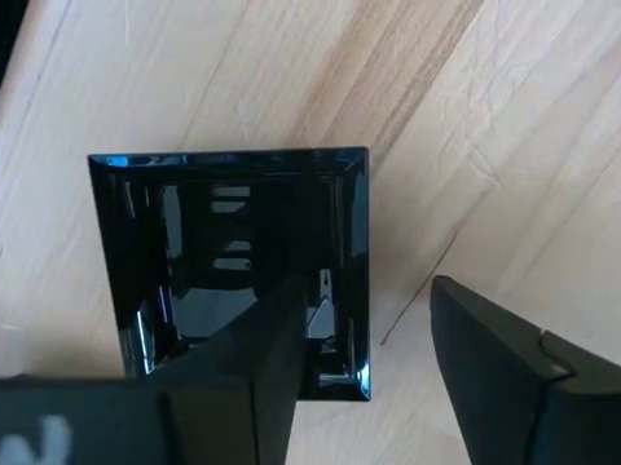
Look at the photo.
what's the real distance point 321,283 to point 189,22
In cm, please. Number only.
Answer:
7.2
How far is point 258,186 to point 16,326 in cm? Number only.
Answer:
9.1
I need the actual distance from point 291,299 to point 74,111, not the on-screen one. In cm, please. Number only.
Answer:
7.7
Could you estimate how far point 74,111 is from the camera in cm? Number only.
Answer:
11.2
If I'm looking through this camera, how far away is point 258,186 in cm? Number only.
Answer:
10.3
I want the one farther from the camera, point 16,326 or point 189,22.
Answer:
point 16,326
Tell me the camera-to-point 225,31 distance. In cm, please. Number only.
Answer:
10.3
